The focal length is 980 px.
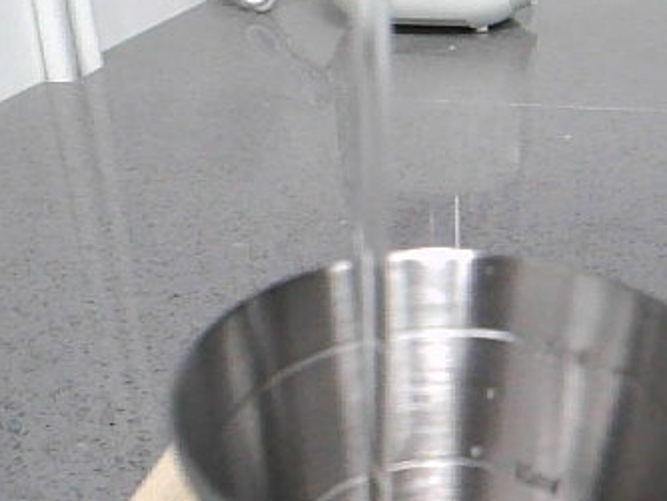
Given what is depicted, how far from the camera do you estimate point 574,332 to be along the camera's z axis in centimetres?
11.0

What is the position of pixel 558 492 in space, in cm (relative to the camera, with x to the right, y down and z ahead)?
(2.7, 2.9, 11.5)

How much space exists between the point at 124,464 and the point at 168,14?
30.00 inches

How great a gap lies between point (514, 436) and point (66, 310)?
0.39 m

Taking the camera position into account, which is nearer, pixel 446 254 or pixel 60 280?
pixel 446 254

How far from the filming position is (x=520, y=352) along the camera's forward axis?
115 millimetres

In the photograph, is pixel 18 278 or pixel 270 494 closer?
pixel 270 494

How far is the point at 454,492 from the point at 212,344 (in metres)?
0.04

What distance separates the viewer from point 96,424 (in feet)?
1.28

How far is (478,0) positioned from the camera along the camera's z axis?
0.94 m

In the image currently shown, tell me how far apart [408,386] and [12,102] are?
2.400 feet

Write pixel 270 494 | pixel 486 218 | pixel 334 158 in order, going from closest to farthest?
1. pixel 270 494
2. pixel 486 218
3. pixel 334 158

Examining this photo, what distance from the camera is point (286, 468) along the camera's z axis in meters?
0.11

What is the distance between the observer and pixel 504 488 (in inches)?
4.74

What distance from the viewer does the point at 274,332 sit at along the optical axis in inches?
4.12

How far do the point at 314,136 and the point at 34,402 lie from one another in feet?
1.12

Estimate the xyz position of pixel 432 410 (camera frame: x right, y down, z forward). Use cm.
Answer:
(1.2, 2.0, 12.0)

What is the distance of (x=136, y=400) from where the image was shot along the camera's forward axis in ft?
1.33

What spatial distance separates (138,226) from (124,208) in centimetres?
3.0

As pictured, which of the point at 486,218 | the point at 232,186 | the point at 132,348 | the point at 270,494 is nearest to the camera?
the point at 270,494

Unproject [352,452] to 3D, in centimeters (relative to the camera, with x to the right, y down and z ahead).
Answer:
(0.2, 2.4, 11.6)

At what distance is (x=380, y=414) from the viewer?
11.4 cm
